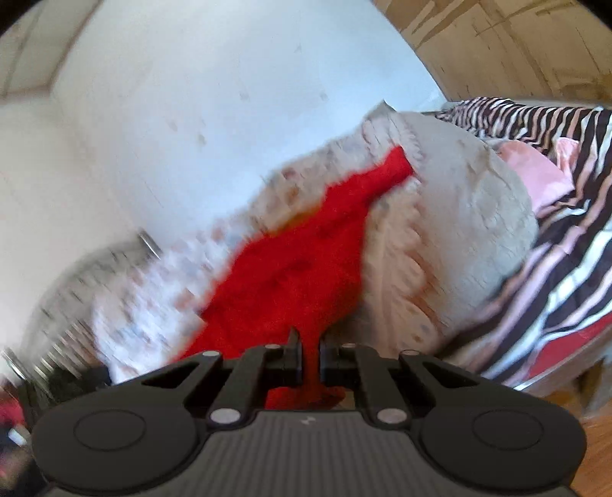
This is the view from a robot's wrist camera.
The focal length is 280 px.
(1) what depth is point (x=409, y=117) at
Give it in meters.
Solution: 0.718 m.
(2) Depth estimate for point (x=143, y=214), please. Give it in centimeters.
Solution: 200.5 cm.
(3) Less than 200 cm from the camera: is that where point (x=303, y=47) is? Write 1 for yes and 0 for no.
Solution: 1
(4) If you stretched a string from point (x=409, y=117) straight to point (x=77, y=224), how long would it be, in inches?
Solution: 85.9 in.
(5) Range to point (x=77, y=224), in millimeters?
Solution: 1569 mm.
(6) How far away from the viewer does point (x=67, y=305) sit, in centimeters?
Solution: 128.2 cm.
